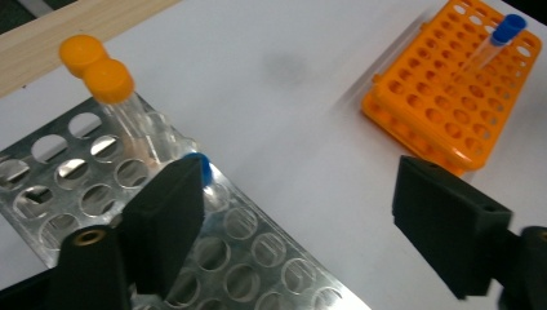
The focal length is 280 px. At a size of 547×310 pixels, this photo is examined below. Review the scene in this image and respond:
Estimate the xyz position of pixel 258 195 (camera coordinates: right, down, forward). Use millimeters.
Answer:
(-12, 38, 255)

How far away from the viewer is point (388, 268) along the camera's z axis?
0.25 meters

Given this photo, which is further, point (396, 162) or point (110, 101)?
point (396, 162)

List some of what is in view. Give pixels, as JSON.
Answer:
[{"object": "blue-capped tube", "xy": [205, 167]}]

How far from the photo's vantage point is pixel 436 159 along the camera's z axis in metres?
0.28

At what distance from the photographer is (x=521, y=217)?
0.29 meters

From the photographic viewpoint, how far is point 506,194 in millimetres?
301

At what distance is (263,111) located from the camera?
294 millimetres

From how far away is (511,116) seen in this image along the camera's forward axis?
1.153 ft

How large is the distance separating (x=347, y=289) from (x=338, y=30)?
31.8 centimetres

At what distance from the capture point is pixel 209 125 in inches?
10.89

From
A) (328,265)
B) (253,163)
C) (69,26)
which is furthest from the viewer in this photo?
(69,26)

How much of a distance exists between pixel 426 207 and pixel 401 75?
248mm

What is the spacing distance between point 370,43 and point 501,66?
14.8 cm

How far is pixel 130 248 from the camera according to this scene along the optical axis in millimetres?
66

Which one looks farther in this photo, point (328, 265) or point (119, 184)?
point (328, 265)

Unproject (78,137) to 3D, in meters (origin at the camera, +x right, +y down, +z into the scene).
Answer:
(-0.123, -0.011, 0.176)

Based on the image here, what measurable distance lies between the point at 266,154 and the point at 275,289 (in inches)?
5.49
